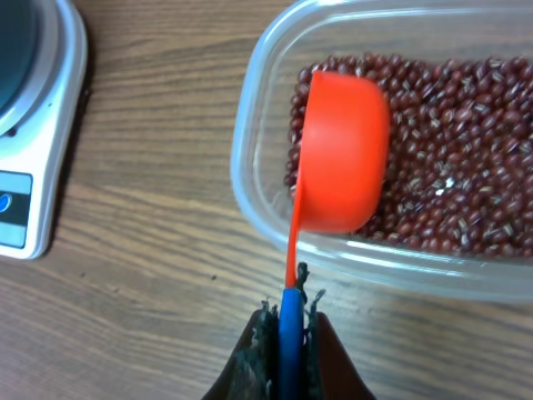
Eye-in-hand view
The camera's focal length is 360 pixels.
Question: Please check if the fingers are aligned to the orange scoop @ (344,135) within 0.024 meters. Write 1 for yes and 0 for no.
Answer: 0

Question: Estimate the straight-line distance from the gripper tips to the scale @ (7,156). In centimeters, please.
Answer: About 29.5 centimeters straight-line.

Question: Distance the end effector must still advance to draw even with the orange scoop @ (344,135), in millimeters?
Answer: Still 48 millimeters.

